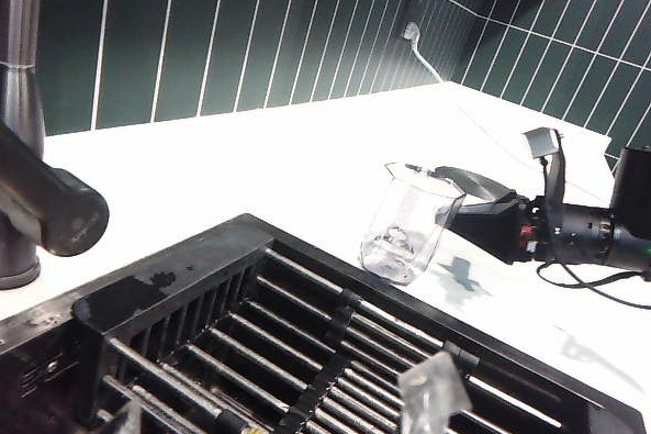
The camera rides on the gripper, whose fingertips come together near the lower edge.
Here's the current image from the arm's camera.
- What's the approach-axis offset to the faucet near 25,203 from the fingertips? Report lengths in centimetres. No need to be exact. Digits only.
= 16
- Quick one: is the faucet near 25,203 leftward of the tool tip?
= yes
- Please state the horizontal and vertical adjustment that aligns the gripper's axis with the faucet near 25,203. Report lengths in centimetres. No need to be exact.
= 13 to the left, 3 down
